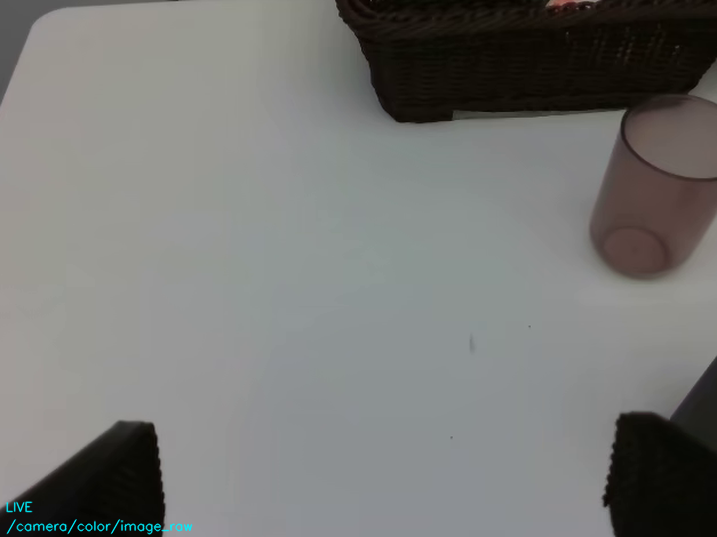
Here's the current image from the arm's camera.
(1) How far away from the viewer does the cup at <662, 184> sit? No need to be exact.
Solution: It's 388 millimetres away.
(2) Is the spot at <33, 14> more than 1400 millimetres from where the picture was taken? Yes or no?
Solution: No.
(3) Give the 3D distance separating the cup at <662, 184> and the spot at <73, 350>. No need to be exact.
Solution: Estimated: 365 millimetres.
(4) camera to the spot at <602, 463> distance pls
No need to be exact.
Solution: That's 382 millimetres.
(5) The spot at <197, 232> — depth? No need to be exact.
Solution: I'd say 500 millimetres.
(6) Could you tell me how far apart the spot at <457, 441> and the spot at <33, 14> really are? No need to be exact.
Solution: They're about 623 millimetres apart.
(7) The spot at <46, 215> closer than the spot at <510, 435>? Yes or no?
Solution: No.
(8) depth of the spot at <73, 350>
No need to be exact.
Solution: Maybe 440 millimetres.
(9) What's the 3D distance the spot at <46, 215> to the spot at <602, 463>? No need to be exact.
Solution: Around 412 millimetres.
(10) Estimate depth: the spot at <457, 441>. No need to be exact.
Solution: I'd say 393 millimetres.
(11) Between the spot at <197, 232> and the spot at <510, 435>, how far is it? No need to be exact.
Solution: That's roughly 258 millimetres.
